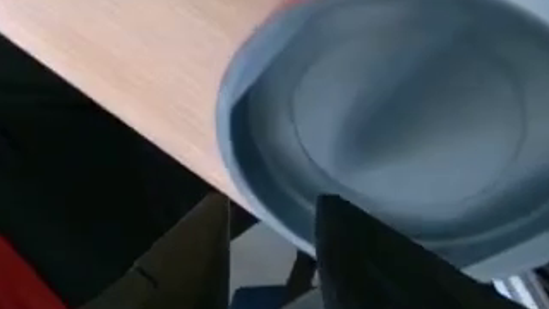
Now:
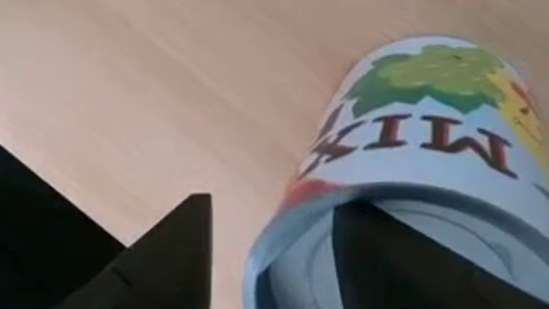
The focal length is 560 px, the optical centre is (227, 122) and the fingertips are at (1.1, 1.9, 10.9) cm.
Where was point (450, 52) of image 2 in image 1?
out of view
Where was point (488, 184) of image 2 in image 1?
out of view
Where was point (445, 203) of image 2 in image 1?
[449, 3]
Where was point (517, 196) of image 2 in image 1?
out of view
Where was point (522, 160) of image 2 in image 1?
out of view
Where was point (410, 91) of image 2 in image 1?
out of view
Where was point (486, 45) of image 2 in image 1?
out of view
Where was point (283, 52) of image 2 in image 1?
out of view
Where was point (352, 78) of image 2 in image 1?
out of view
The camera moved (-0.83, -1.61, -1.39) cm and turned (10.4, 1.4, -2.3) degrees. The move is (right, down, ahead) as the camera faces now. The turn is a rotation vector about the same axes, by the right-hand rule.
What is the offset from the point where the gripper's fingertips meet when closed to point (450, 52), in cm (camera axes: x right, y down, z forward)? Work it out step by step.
Match in image 1: out of view, so can't triangulate
Depth ≈ 15.1 cm
Right of the camera = (x - centre x) * depth / focal length = (450 - 227) * 15.1 / 560 = 6.0 cm
Down from the camera = (y - centre y) * depth / focal length = (52 - 122) * 15.1 / 560 = -1.9 cm
Offset = (right, down, depth) - fingertips = (6.0, -1.9, 15.1) - (1.1, 1.9, 10.9) = (4.9, -3.8, 4.2) cm
Is that point where the fingertips would close? no
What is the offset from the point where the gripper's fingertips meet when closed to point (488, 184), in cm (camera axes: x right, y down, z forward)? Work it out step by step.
Match in image 1: out of view, so can't triangulate
Depth ≈ 9.9 cm
Right of the camera = (x - centre x) * depth / focal length = (488 - 227) * 9.9 / 560 = 4.6 cm
Down from the camera = (y - centre y) * depth / focal length = (184 - 122) * 9.9 / 560 = 1.1 cm
Offset = (right, down, depth) - fingertips = (4.6, 1.1, 9.9) - (1.1, 1.9, 10.9) = (3.5, -0.8, -1.0) cm
Is that point where the fingertips would close? maybe
